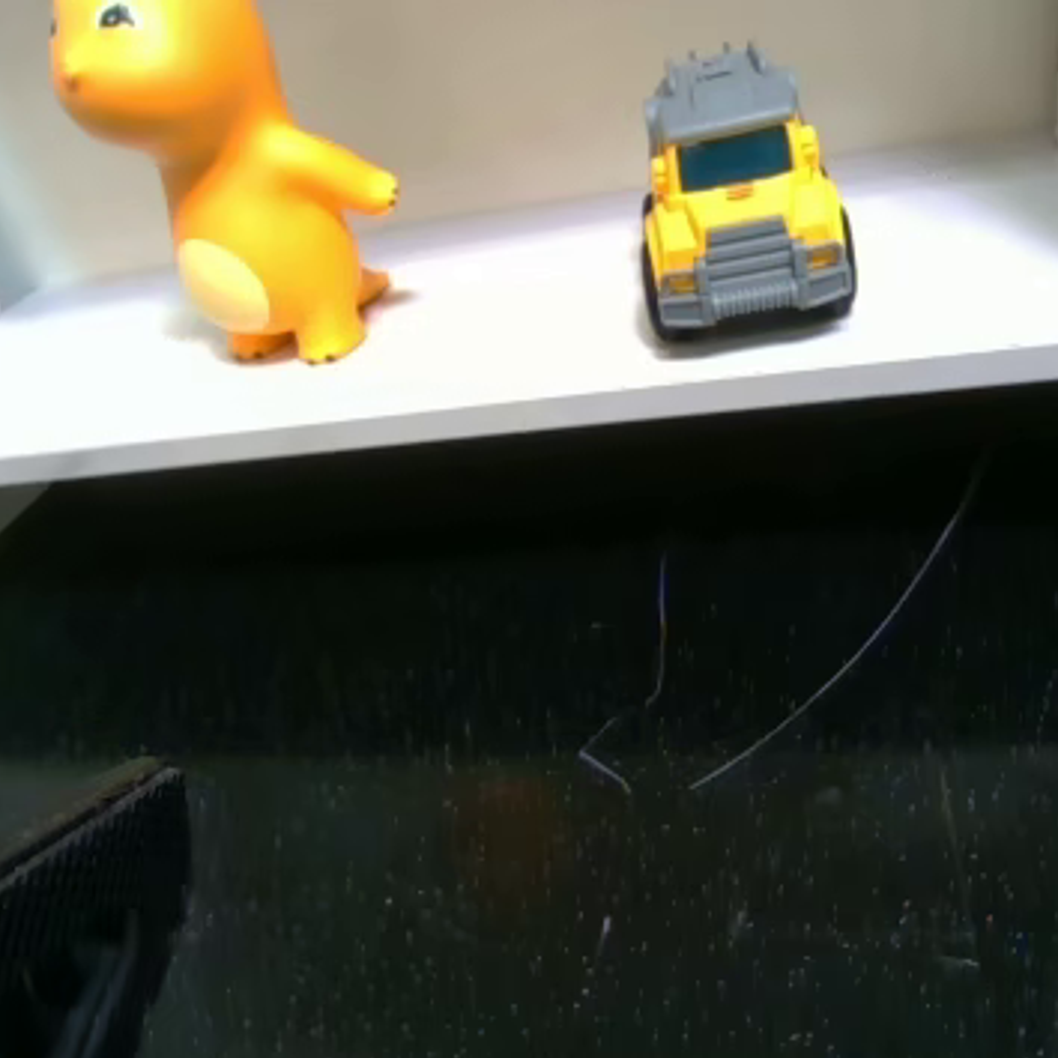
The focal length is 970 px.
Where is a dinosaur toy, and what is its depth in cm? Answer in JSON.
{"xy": [165, 85], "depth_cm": 29.2}
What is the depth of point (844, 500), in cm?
37.9
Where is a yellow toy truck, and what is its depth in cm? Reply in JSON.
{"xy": [745, 219], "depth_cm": 27.4}
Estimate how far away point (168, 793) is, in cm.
9.6
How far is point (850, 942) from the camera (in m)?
0.234
